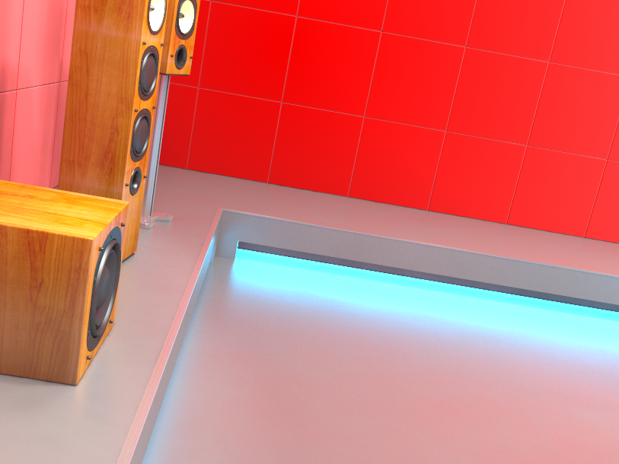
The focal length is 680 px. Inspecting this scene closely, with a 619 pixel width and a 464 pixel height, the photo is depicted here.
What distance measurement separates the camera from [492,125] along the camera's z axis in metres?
4.07

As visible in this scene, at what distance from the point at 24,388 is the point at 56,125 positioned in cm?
179

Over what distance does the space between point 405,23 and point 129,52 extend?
2.21 m

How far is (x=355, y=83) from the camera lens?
397 centimetres

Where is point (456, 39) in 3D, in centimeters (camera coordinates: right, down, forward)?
(85, -112, 392)

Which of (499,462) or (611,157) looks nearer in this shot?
(499,462)

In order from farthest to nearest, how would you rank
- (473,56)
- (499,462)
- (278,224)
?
1. (473,56)
2. (278,224)
3. (499,462)

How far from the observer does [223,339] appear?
8.22 ft

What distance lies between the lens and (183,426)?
192 cm

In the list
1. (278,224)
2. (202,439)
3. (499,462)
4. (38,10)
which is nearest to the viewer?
(202,439)

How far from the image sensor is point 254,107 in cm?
398

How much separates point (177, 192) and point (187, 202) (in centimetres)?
18

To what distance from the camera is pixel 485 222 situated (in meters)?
4.18

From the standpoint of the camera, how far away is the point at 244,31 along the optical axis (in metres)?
3.86

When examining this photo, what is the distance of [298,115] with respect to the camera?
4009 mm

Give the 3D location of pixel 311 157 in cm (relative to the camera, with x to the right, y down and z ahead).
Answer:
(1, -45, 408)

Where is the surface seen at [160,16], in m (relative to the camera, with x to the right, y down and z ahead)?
(-0.50, -0.72, 2.20)

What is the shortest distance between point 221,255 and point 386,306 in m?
0.86

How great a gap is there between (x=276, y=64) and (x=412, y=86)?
810 millimetres

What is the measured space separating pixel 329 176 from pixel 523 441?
223cm

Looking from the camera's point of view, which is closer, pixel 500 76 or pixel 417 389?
pixel 417 389

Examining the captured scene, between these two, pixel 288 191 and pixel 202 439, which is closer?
pixel 202 439

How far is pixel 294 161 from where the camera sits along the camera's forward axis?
4.08 m
